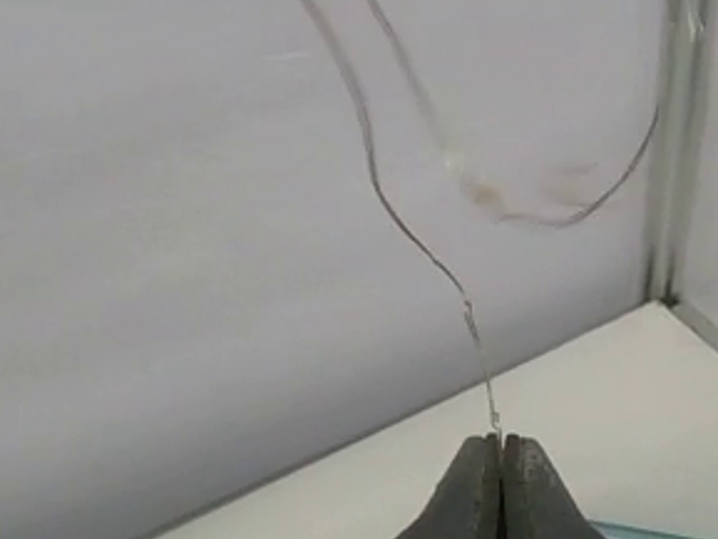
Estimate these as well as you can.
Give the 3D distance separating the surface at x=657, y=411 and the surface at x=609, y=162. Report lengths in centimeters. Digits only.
21.9
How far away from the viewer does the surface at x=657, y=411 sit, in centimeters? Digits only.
80.8
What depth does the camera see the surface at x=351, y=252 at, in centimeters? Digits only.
76.6
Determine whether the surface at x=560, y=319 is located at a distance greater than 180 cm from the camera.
No
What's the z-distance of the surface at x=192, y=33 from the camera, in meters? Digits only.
0.624
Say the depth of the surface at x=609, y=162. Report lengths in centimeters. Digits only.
83.0
